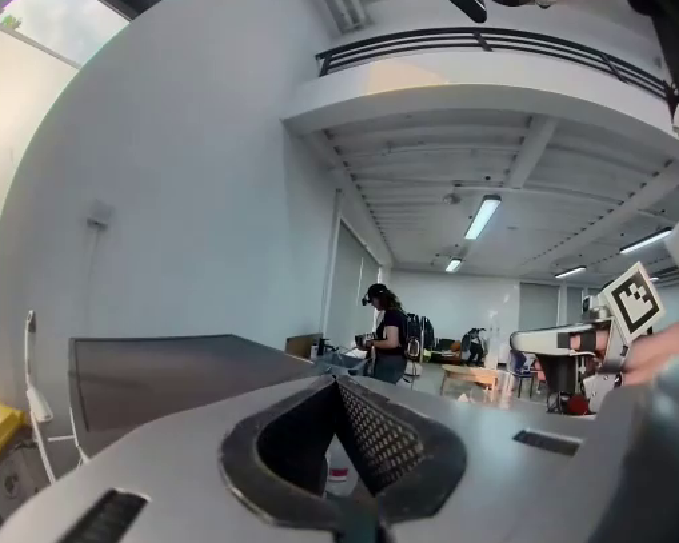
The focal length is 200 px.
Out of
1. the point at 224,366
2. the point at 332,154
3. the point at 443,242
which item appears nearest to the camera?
the point at 224,366

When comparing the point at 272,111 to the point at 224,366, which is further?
the point at 272,111

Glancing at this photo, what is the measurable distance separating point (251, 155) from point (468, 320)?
549.8 centimetres

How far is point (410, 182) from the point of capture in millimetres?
2346

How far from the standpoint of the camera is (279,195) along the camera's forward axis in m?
1.409

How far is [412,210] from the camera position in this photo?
3.020 m

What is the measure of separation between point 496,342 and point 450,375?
236.6 centimetres

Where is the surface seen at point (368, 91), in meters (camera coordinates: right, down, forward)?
(0.206, -1.210, 1.081)

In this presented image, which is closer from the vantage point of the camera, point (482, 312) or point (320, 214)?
point (320, 214)

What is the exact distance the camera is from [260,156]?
1.185 m

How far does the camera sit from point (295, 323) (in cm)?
169.5

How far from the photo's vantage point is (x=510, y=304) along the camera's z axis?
168.12 inches

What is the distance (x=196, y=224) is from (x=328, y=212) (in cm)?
155.9

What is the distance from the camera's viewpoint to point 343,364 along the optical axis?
1.822m

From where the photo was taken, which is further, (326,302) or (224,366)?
(326,302)

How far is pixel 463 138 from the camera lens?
1524mm

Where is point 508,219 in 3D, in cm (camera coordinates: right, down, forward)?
(267.8, -82.5, 260.7)

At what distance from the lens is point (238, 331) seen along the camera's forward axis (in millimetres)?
1113

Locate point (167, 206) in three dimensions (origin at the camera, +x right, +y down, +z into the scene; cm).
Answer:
(-74.8, -28.9, 68.9)

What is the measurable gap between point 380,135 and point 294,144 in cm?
84.3

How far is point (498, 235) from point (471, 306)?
6.992 ft

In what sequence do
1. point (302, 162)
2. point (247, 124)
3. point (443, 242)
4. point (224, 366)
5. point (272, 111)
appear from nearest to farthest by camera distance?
1. point (224, 366)
2. point (247, 124)
3. point (272, 111)
4. point (302, 162)
5. point (443, 242)

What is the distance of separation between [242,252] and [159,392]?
972 millimetres
